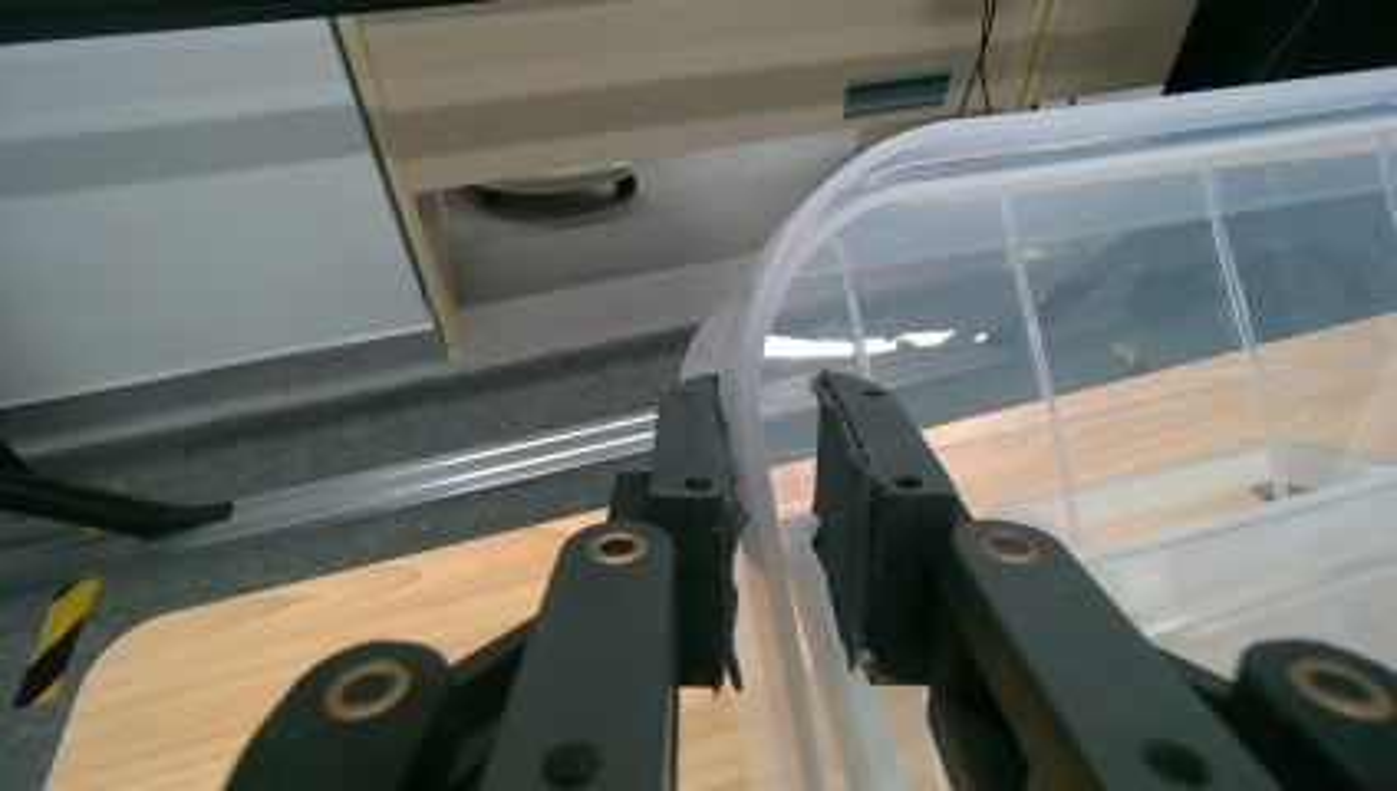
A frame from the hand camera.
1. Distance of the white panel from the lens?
Somewhere near 105.5 cm.
